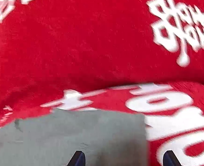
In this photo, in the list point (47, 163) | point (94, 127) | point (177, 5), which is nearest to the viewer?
point (47, 163)

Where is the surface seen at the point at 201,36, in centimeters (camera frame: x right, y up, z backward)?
(24.0, 13.4, -28.6)

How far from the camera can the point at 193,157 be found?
0.459ft

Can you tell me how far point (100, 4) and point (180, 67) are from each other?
0.237 metres

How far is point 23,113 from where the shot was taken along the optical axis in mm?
367

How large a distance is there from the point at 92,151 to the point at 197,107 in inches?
8.41

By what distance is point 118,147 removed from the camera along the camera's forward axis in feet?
0.577

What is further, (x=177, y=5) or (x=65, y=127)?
(x=177, y=5)

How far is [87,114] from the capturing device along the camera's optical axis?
0.261 metres

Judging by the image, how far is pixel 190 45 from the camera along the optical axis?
11.39 inches

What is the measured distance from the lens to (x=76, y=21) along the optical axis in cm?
30.3

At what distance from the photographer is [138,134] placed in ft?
0.598

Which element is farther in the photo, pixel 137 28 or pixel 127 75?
pixel 127 75

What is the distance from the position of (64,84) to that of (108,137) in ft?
0.660

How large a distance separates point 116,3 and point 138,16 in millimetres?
58

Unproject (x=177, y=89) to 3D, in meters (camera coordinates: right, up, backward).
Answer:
(0.179, -0.010, -0.308)

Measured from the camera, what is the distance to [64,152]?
0.633 ft

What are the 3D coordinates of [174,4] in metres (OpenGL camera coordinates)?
(0.163, 0.208, -0.287)

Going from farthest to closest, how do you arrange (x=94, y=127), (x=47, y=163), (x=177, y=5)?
1. (x=177, y=5)
2. (x=94, y=127)
3. (x=47, y=163)

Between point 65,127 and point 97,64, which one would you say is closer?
point 65,127

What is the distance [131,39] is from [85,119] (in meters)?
0.190

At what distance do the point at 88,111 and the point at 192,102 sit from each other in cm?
21.3

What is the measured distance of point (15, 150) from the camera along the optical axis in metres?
0.222
